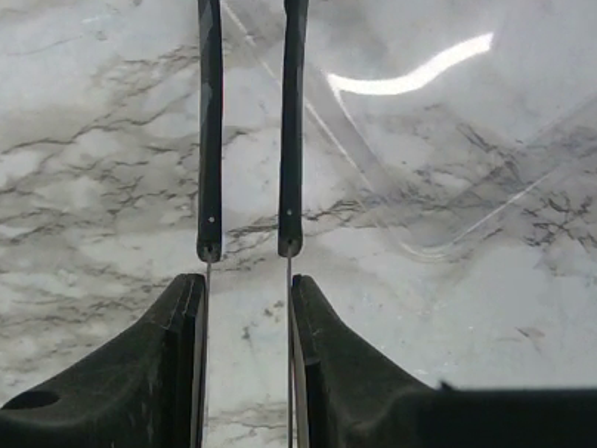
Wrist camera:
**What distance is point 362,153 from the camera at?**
290 mm or so.

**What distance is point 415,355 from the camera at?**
310 mm or so.

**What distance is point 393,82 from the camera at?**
283 mm or so.

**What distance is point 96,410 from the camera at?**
65 mm or so.

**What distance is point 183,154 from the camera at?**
288 mm or so.

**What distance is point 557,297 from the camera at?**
306 mm or so.

